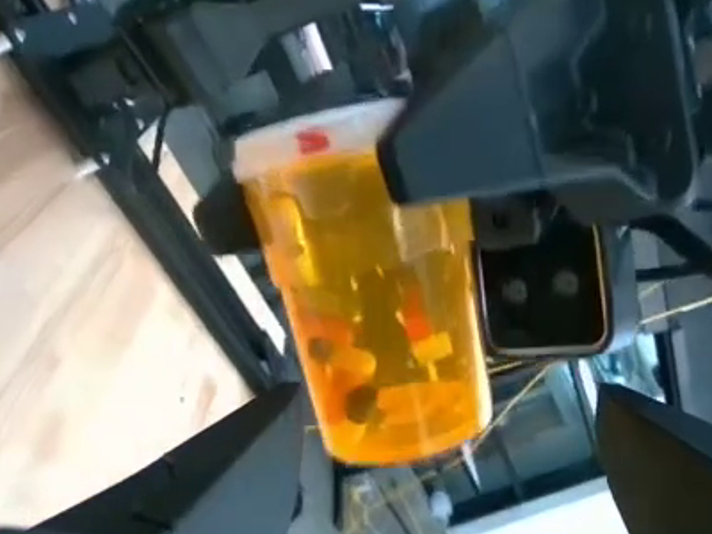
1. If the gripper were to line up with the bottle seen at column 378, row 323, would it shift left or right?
left
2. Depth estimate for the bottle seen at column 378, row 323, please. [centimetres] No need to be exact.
roughly 11 cm
